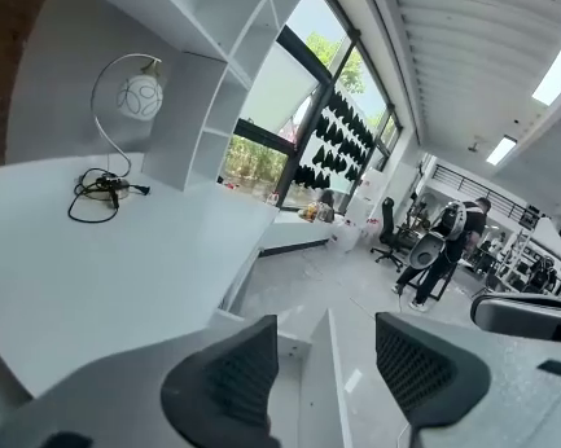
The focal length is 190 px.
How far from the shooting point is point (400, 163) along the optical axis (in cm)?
347.6

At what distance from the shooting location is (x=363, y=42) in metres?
1.67

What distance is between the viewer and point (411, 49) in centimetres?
158.6

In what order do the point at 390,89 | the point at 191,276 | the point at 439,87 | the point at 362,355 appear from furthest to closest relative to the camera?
the point at 390,89
the point at 439,87
the point at 362,355
the point at 191,276

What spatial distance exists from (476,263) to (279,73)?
6.14 meters

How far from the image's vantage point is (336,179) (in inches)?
113.32

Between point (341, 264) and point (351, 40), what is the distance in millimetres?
2788

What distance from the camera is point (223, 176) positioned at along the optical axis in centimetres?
184.9

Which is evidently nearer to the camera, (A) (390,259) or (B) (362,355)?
(B) (362,355)

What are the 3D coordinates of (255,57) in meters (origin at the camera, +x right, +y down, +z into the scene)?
(-0.160, -0.804, 0.801)

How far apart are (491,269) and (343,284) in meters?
4.48

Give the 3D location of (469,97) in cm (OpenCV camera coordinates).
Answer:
(255.5, -185.5, 163.6)

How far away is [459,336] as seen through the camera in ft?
0.14

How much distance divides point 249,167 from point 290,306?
1360 mm

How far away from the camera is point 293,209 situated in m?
2.55

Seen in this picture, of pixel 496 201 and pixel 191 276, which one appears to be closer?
pixel 191 276

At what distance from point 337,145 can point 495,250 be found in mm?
5069

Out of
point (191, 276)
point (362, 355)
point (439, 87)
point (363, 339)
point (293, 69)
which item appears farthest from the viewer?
point (439, 87)

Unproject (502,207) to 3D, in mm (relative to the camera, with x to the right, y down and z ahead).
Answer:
(5663, -423, 3046)

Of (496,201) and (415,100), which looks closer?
(415,100)

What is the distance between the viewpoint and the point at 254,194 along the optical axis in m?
2.19

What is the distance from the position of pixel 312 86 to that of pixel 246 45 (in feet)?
4.30

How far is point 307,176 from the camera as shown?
243.1 centimetres
